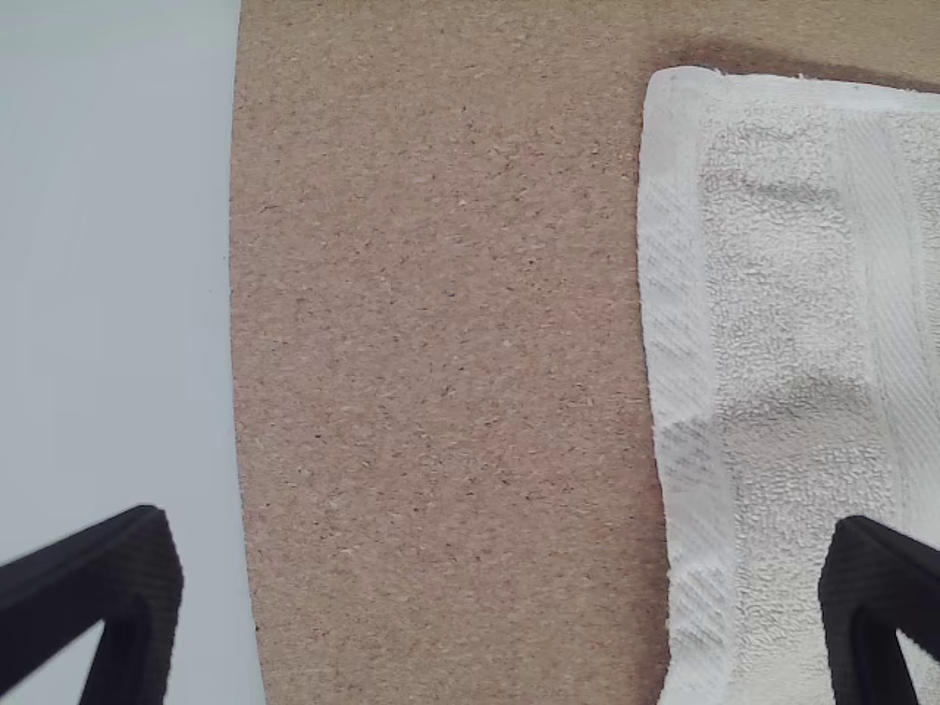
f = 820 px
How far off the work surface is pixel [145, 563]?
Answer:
127 millimeters
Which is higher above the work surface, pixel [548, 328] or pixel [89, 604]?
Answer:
pixel [89, 604]
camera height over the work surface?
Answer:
215 millimeters
